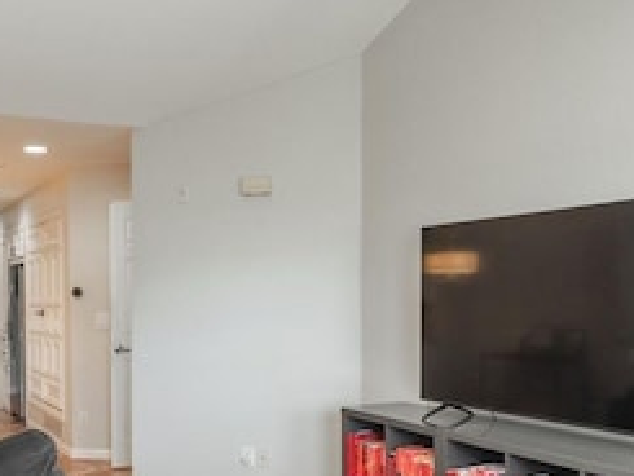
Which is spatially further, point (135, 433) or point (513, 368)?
point (135, 433)

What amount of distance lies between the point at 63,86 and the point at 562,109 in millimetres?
2679

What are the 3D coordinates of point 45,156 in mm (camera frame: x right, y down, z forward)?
(-2056, -604, 6231)

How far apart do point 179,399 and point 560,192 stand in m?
2.72

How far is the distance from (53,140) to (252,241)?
5.53 ft

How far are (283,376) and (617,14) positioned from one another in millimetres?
2686

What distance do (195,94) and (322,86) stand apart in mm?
754

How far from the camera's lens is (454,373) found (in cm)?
374

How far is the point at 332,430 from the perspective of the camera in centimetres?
481

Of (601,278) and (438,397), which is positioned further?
(438,397)

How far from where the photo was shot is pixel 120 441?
6083mm

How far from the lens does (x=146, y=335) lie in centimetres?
518

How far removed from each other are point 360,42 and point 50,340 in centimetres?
418

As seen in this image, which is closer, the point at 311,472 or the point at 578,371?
the point at 578,371

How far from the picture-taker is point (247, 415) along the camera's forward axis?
16.3 feet

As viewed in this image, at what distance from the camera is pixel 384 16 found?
4597 millimetres

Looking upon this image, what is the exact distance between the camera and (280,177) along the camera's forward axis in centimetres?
501

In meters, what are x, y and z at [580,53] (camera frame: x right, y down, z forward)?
(1.05, -0.73, 3.48)

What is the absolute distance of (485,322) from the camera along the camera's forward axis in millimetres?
3559

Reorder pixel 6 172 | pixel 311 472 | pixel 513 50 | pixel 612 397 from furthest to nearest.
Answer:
pixel 6 172
pixel 311 472
pixel 513 50
pixel 612 397

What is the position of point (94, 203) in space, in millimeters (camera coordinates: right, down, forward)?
(-1795, -269, 6631)

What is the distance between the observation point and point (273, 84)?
5072mm

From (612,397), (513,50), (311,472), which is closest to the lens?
(612,397)
